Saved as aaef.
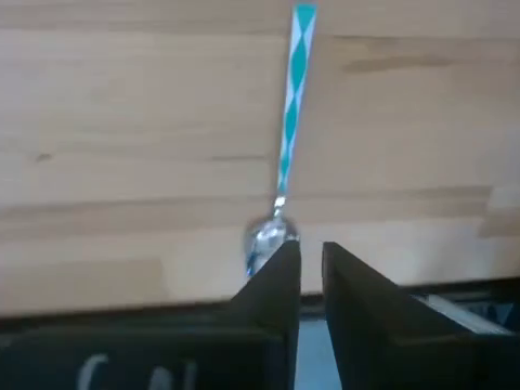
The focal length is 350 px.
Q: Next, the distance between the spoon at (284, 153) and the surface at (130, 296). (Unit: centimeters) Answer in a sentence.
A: The distance of the spoon at (284, 153) from the surface at (130, 296) is about 15.1 centimeters.
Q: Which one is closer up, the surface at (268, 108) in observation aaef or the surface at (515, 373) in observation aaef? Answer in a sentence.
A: Of the surface at (268, 108) in observation aaef and the surface at (515, 373) in observation aaef, the shallower in depth is the surface at (515, 373) in observation aaef.
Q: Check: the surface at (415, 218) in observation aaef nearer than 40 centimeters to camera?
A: Yes.
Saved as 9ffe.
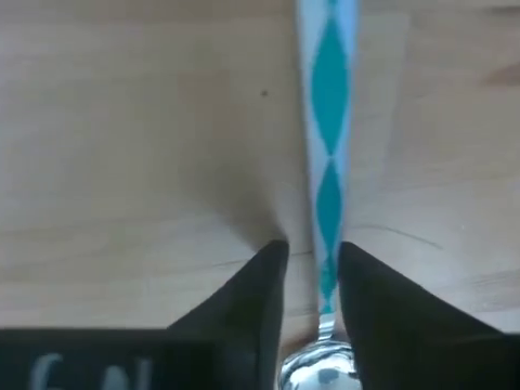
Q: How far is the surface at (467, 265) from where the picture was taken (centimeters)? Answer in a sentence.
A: The distance from the camera to the surface at (467, 265) is 12.6 centimeters.
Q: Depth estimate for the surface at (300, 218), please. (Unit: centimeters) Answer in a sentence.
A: From the lens, the surface at (300, 218) is about 10.3 centimeters away.
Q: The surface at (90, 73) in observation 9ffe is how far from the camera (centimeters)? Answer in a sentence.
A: The depth of the surface at (90, 73) in observation 9ffe is 7.3 centimeters.
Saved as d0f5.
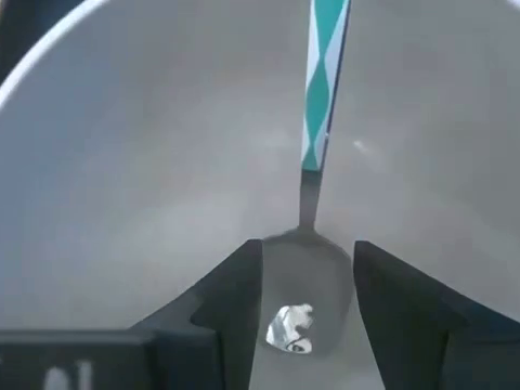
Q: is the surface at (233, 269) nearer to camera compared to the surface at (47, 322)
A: Yes.
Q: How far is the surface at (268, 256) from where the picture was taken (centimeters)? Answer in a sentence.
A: In camera coordinates, the surface at (268, 256) has a depth of 13.8 centimeters.
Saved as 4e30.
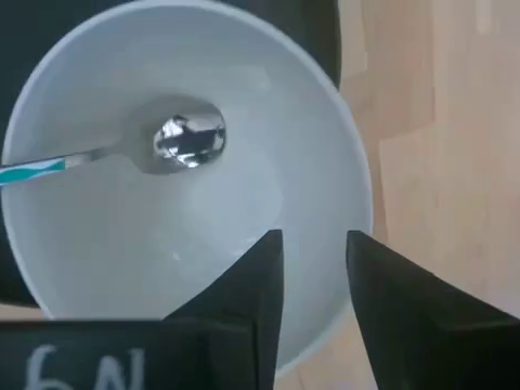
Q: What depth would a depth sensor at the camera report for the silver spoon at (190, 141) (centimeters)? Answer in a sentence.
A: The z-distance from the camera to the silver spoon at (190, 141) is 20.5 centimeters.
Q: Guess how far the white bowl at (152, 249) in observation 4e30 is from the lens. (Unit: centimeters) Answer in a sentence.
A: The distance from the camera to the white bowl at (152, 249) in observation 4e30 is 20.7 centimeters.
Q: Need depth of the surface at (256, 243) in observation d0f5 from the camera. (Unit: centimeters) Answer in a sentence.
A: The surface at (256, 243) in observation d0f5 sits 10.1 centimeters from the camera.
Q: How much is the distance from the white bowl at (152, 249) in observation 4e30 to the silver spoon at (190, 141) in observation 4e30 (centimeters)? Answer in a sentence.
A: The distance from the white bowl at (152, 249) in observation 4e30 to the silver spoon at (190, 141) in observation 4e30 is 6.6 centimeters.
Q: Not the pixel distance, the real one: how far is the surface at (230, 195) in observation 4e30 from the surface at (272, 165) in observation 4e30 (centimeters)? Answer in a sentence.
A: distance from the surface at (230, 195) in observation 4e30 to the surface at (272, 165) in observation 4e30 is roughly 3.3 centimeters
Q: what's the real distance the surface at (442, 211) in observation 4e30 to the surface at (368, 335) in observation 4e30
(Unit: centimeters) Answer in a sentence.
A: The direct distance between the surface at (442, 211) in observation 4e30 and the surface at (368, 335) in observation 4e30 works out to 22.1 centimeters.
